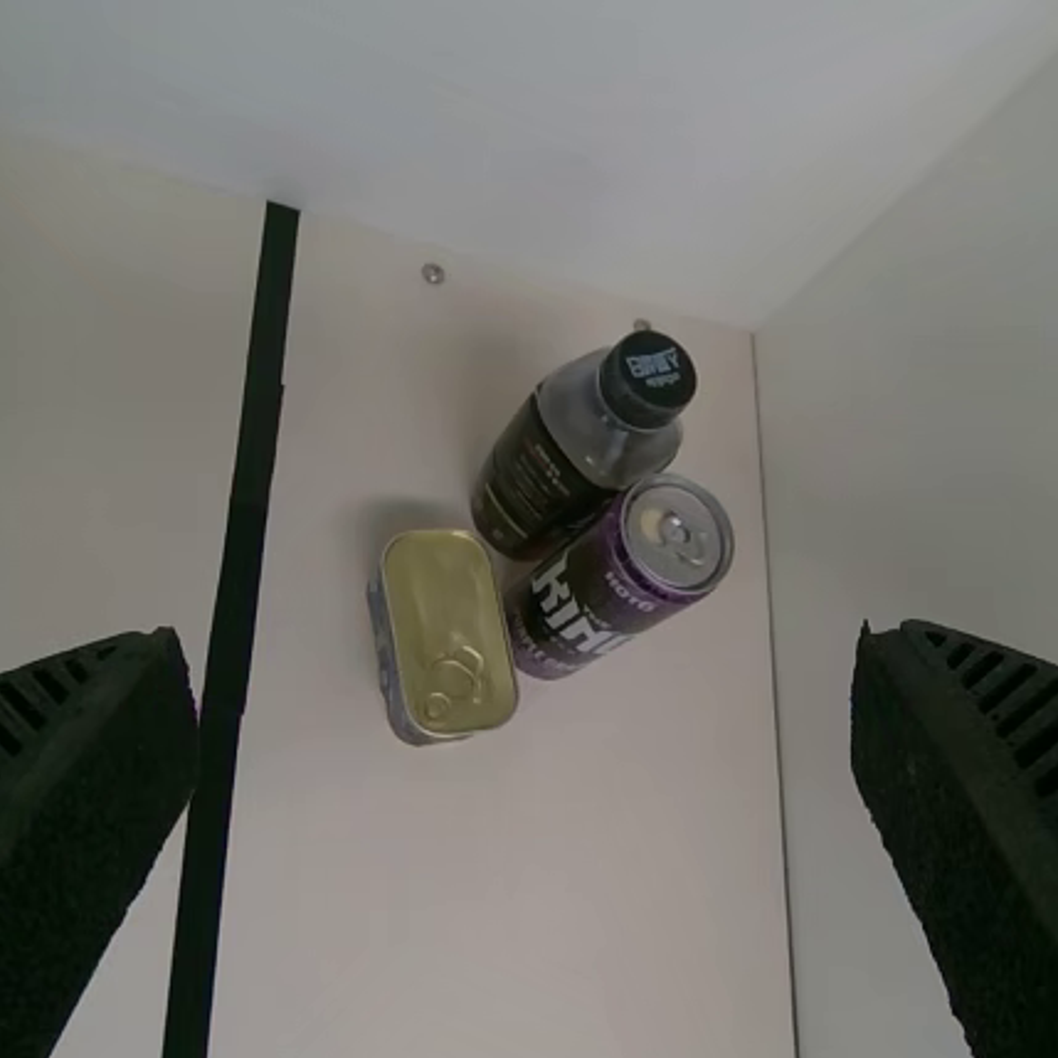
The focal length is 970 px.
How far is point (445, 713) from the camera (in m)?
0.45
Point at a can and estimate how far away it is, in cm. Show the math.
Pixel: (659, 548)
Edges: (584, 533), (647, 628)
Size in pixels = sqrt((647 - 584)^2 + (628 - 533)^2) = 114 px
Physical size: about 5.0 cm
Depth = focal length * physical size / size in pixels = 970 * 5.0 / 114 = 42.5 cm
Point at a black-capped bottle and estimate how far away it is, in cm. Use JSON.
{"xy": [595, 430], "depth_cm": 42.8}
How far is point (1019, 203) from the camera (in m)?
0.46
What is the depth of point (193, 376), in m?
0.50
